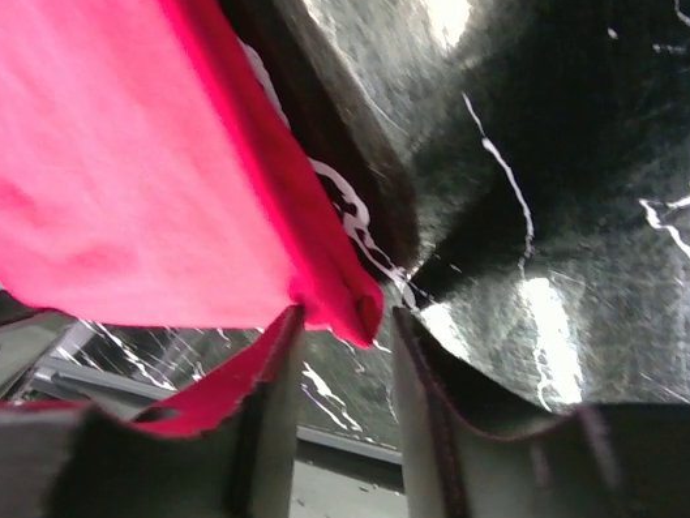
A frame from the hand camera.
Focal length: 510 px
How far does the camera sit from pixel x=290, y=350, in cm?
Approximately 11.2 cm
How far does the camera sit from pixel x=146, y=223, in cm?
Approximately 15.6 cm
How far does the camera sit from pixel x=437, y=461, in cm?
Approximately 6.8 cm
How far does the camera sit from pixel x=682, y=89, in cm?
Approximately 7.8 cm
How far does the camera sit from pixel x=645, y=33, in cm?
Approximately 7.6 cm
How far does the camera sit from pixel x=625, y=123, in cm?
Approximately 8.6 cm
